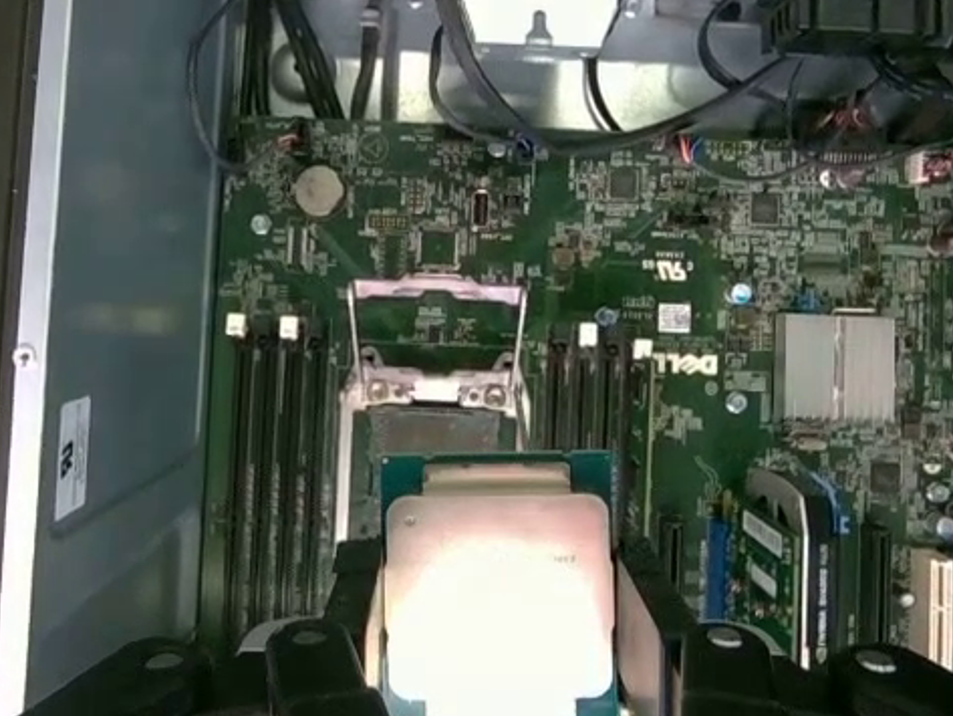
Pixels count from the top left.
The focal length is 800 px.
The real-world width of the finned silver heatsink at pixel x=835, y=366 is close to 5 centimeters.
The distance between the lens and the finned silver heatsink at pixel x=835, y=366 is 31 centimeters.
